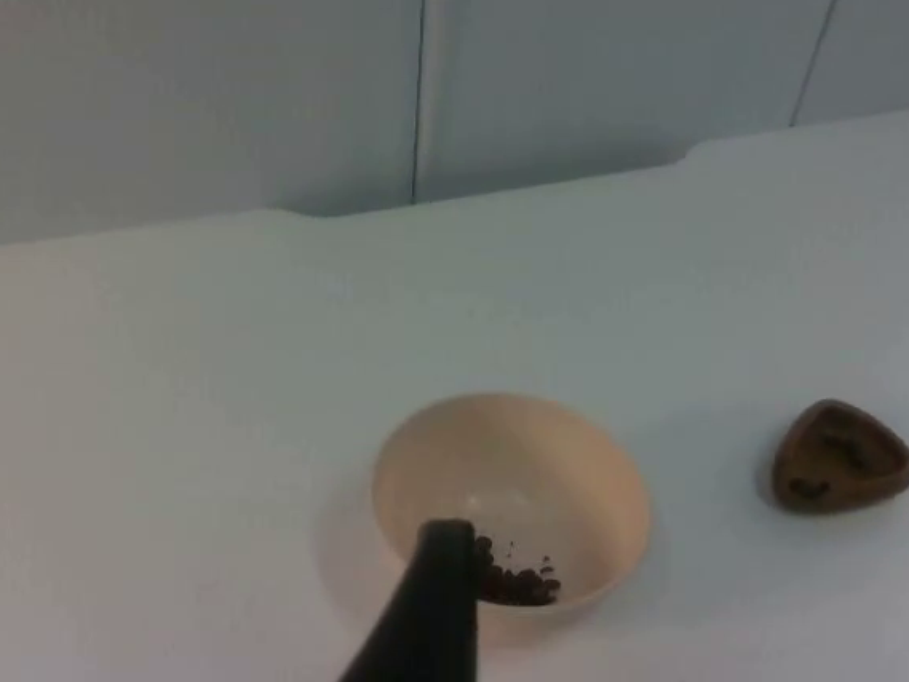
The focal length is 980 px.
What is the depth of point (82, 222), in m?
0.767
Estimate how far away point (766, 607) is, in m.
0.547
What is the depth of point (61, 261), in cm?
74.8
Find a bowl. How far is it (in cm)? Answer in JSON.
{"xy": [516, 465], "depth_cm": 57.7}
